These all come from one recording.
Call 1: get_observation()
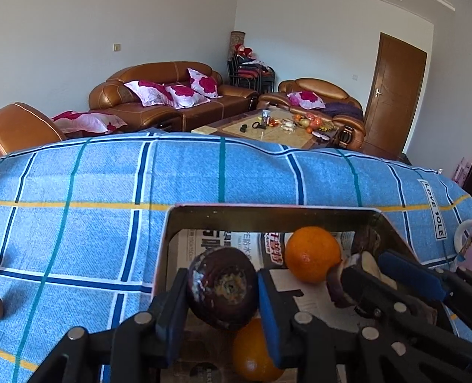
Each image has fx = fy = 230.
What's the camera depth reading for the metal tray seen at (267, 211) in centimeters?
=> 18.1
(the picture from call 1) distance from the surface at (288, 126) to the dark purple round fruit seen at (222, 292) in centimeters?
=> 172.1
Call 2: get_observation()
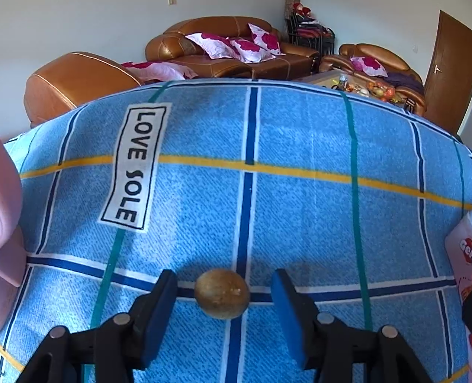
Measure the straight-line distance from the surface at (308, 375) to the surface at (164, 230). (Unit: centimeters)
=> 11.6
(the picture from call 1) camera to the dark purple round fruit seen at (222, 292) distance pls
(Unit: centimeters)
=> 9.4
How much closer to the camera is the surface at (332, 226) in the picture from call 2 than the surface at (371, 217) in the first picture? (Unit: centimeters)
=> 6.1
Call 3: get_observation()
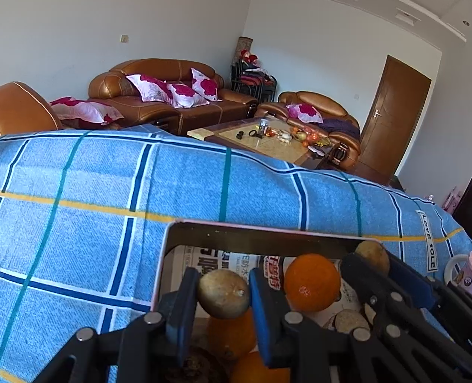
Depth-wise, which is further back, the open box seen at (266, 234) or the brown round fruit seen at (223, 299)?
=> open box
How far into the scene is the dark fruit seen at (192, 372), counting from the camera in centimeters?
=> 8.5
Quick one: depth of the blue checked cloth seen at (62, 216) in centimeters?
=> 15.7
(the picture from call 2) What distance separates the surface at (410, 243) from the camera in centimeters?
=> 13.5
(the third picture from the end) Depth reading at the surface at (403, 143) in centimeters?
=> 327.0
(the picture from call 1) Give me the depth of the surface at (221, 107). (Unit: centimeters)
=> 243.8
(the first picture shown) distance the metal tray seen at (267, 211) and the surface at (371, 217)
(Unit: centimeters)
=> 11.4
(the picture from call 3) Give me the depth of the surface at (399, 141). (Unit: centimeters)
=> 325.5
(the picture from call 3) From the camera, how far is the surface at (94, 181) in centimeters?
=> 17.9
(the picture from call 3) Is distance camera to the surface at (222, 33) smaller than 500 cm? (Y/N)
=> Y
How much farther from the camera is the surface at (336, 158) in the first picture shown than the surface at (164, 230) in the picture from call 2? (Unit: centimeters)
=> 12.5
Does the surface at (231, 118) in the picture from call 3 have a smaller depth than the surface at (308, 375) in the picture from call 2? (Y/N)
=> N
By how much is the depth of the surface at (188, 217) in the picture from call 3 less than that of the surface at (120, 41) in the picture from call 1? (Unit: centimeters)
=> 170.0
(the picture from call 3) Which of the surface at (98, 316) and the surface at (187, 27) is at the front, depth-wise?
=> surface at (98, 316)
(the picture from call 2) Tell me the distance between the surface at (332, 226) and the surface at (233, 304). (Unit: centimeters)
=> 8.2
